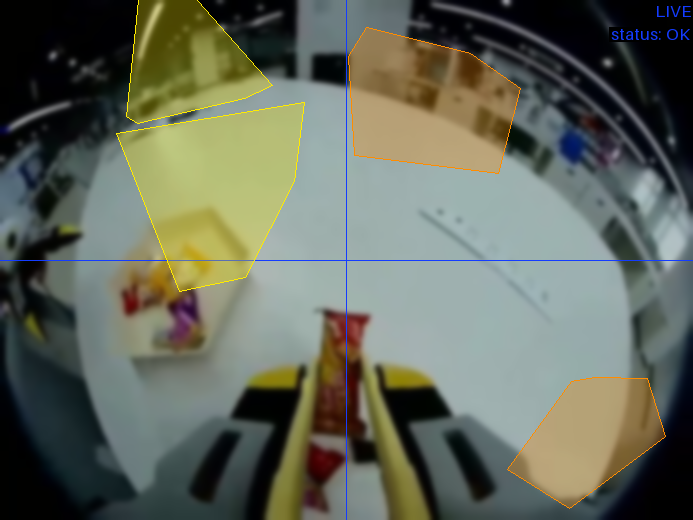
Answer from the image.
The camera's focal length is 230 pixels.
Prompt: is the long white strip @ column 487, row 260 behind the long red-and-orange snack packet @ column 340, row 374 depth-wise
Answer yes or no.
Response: Yes.

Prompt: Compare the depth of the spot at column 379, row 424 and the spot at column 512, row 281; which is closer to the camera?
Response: The spot at column 379, row 424.

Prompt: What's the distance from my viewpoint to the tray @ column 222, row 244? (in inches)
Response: Approx. 10.5 in.

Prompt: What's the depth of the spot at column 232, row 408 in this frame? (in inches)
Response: Approx. 6.7 in.

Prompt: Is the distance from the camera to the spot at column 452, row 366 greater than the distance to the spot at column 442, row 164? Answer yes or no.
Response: No.

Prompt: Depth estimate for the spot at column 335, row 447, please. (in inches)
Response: Approx. 6.2 in.

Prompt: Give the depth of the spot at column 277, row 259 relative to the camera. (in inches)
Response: Approx. 10.7 in.

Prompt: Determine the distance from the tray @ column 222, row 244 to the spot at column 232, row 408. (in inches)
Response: Approx. 7.8 in.

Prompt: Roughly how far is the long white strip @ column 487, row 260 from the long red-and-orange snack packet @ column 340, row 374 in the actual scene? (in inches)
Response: Approx. 11.3 in.

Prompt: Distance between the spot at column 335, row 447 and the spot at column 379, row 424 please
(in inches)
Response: Approx. 5.8 in.

